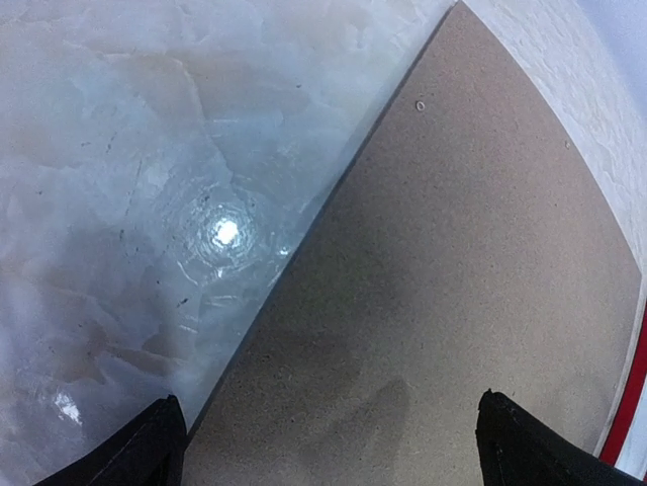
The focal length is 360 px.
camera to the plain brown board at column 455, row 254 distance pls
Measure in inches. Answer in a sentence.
From where the picture was taken, the plain brown board at column 455, row 254 is about 6 inches away.
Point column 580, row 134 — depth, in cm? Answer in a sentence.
Relative to the camera, point column 580, row 134 sits at a depth of 21 centimetres.
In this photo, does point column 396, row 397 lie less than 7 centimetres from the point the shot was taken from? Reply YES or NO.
NO
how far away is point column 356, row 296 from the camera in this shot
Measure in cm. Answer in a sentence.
Point column 356, row 296 is at a depth of 12 centimetres.
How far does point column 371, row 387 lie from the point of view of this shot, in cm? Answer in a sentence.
Point column 371, row 387 sits 12 centimetres from the camera.
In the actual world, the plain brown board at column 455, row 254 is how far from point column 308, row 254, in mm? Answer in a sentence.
The distance of the plain brown board at column 455, row 254 from point column 308, row 254 is about 65 millimetres.
